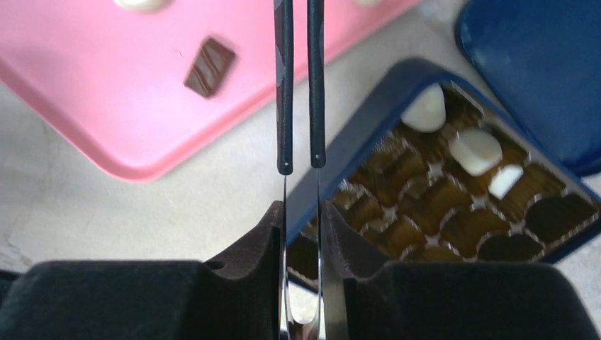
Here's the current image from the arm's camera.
Input: What depth does the camera see the pink tray at (96, 59) at?
Output: 21 cm
Input: Which direction and how far sideways to align the fingertips with the pink tray at (96, 59)?
Output: 14 cm to the left
